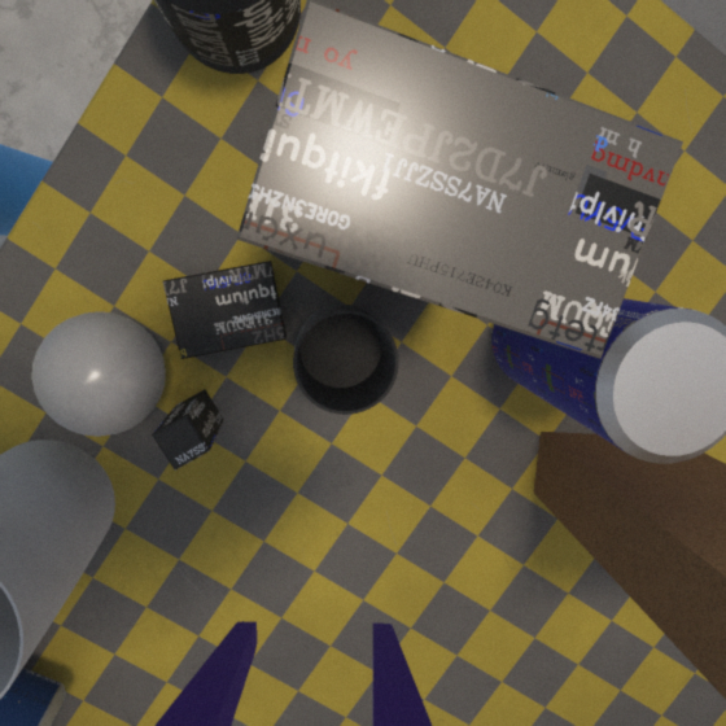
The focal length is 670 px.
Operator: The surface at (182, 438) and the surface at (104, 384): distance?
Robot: 4 cm
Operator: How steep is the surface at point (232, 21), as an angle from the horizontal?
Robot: 90 degrees
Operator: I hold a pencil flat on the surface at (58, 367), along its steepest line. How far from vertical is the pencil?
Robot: 65 degrees
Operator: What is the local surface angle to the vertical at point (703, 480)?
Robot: 0 degrees
